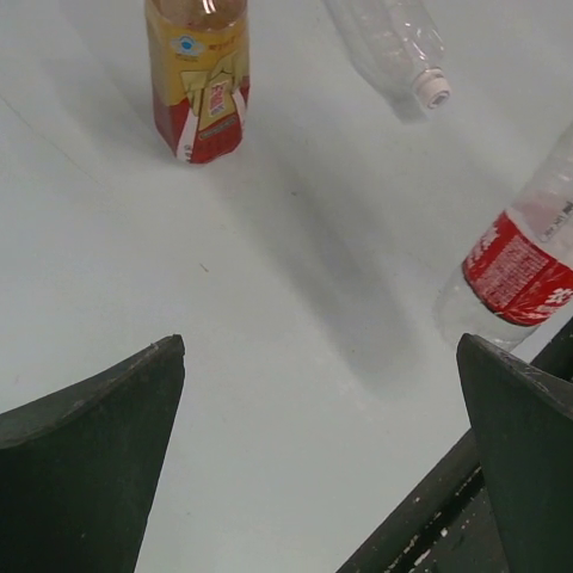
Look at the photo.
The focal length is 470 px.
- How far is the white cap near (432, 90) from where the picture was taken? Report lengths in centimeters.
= 43.4
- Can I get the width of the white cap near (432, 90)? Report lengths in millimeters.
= 29
